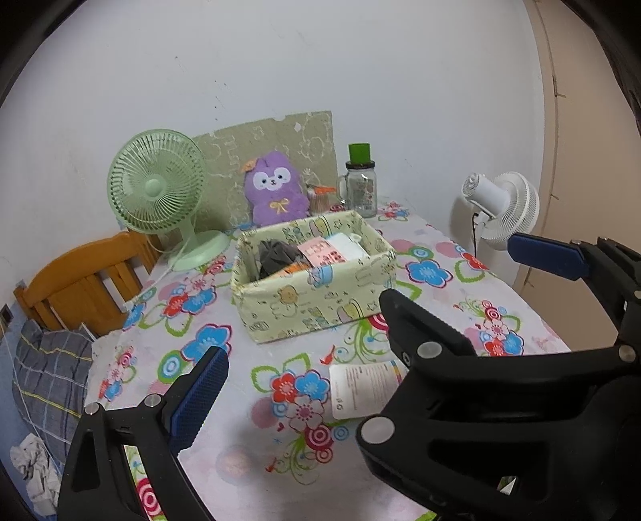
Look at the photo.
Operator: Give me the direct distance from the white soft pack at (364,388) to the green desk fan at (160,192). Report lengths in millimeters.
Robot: ~462 mm
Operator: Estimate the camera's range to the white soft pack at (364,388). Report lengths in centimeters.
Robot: Around 24.3 cm.
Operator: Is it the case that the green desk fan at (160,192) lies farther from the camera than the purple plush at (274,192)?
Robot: no
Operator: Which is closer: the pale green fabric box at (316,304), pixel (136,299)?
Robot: Closer: the pale green fabric box at (316,304)
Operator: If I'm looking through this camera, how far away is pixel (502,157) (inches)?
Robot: Somewhere near 28.8 in.
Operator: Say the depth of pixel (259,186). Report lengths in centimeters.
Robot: Close to 54.3 cm.
